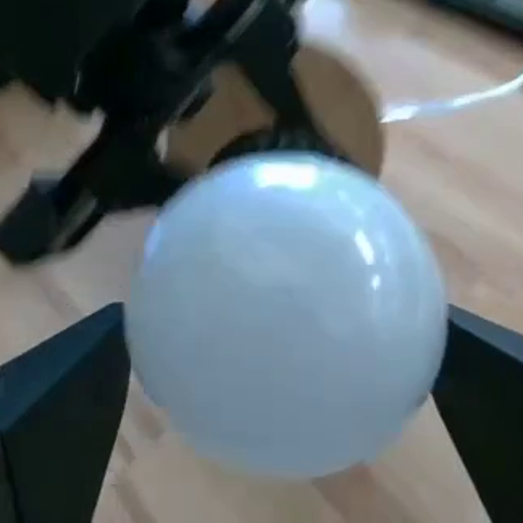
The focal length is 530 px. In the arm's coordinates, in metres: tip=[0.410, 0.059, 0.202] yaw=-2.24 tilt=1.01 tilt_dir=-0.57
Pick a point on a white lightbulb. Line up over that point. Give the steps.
White lightbulb: pixel (288, 313)
Where the gripper would land: (281, 323)
Offset right in the picture: about 0.002 m
Offset up in the picture: about -0.010 m
Picture right, in the arm's axes = (cos(yaw), sin(yaw)) = (cos(-2.24), sin(-2.24)) = (-0.620, -0.784)
Picture up, in the arm's axes = (-sin(yaw), cos(yaw)) = (0.784, -0.620)
Move = offset right * picture right + offset up * picture up = 0.002 * (-0.620, -0.784) + (-0.010) * (0.784, -0.620) = (-0.009, 0.005) m
Target = tip + move = (0.410, 0.059) + (-0.009, 0.005) = (0.401, 0.064) m
Length of the move = sqrt((-0.009)^2 + 0.005^2) = 0.010 m
Already lined up (within 0.02 m)? 0.010 < 0.02, so yes
